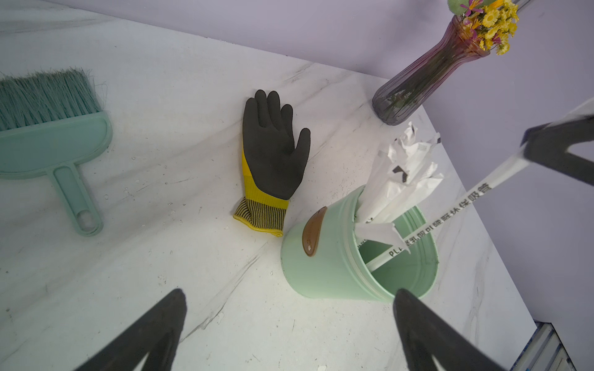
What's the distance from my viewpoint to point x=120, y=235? 0.230 meters
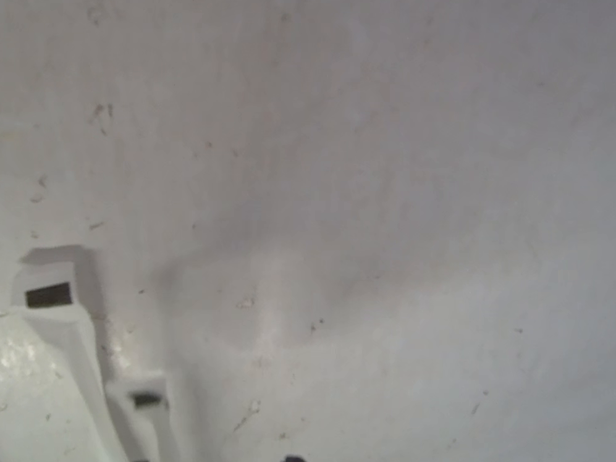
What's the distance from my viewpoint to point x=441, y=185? 0.110 meters
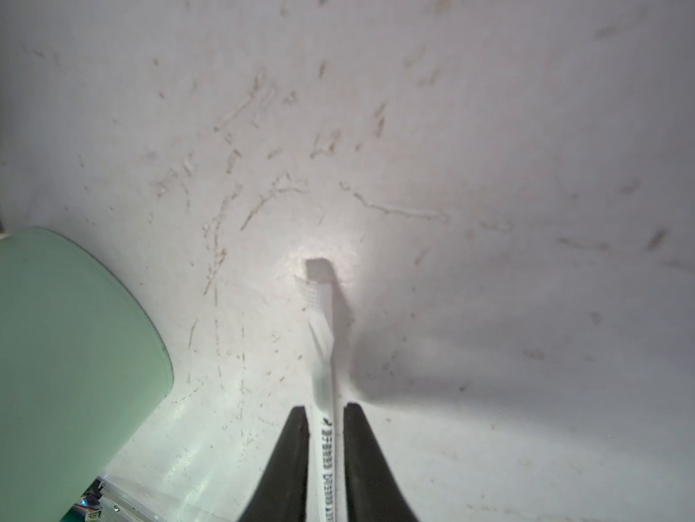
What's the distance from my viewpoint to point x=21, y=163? 0.102 meters
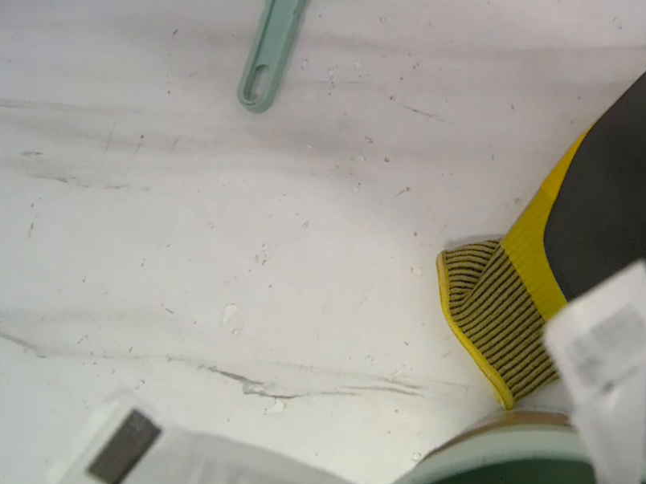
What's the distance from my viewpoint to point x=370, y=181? 0.296 meters
